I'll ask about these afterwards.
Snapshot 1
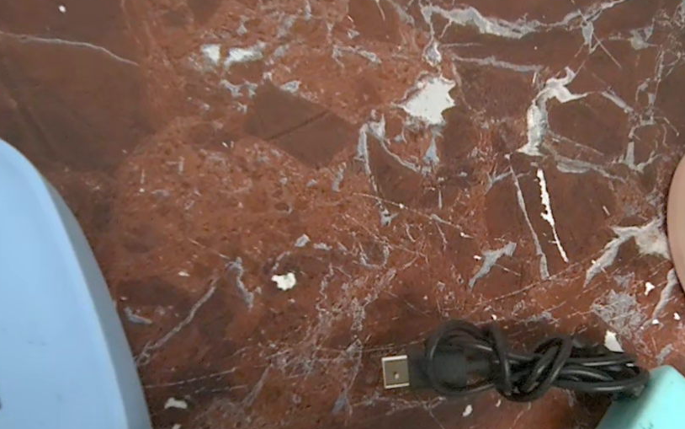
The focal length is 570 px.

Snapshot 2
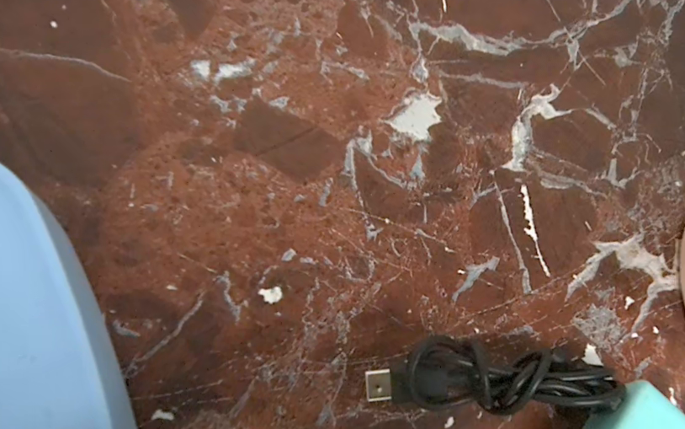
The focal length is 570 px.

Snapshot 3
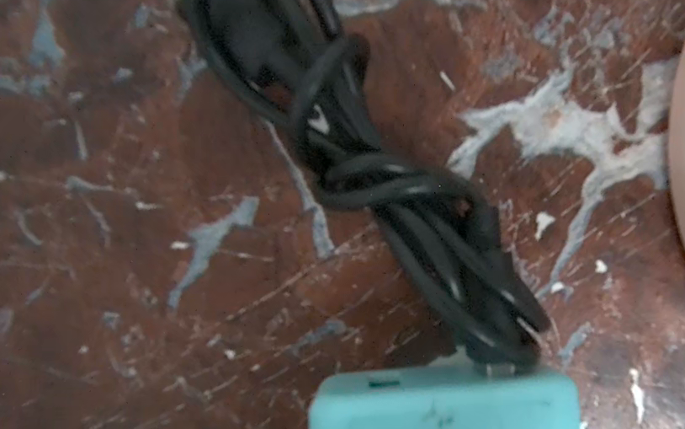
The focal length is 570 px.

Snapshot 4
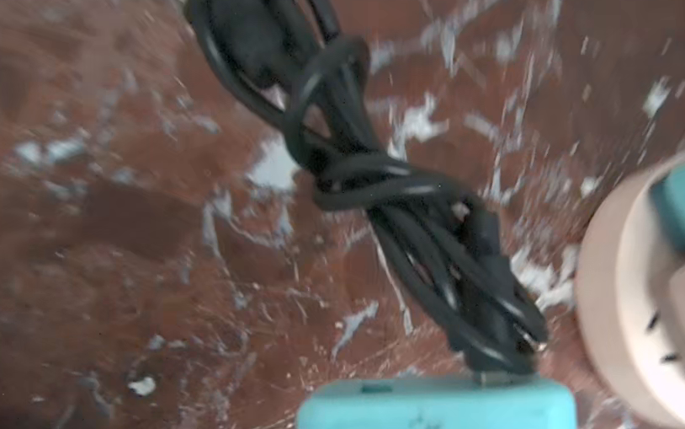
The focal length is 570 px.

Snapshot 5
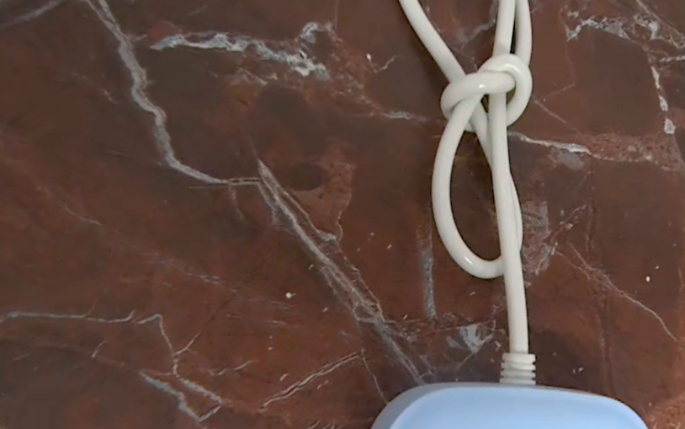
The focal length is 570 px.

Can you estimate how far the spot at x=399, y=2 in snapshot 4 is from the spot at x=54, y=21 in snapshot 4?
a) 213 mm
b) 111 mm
b
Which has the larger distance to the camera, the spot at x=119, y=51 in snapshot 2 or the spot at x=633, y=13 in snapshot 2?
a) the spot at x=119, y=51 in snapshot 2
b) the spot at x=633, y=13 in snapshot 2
b
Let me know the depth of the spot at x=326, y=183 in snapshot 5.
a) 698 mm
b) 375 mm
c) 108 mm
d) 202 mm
d
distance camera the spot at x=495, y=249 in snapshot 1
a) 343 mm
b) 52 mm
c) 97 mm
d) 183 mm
d
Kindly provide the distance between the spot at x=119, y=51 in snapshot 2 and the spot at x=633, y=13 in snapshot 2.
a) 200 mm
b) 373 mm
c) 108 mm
a
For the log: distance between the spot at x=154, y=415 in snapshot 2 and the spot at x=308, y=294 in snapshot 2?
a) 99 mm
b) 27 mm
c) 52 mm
c
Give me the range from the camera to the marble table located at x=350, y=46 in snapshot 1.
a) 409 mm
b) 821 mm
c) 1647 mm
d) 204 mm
d
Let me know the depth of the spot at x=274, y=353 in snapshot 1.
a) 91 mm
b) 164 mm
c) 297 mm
b
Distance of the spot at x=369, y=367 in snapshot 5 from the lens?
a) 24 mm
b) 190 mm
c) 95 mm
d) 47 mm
b
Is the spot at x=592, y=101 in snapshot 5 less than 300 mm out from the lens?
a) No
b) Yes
b
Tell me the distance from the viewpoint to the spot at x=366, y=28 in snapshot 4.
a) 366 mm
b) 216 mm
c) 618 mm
b
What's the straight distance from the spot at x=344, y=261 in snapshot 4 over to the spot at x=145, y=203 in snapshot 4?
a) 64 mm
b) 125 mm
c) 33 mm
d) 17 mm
a
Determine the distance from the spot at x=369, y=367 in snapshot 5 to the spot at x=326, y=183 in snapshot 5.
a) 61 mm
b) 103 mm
a
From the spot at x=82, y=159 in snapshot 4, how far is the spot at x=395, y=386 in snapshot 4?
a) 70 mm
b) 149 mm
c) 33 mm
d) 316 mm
b
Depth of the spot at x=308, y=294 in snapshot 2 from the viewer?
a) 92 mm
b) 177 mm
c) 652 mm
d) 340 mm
b
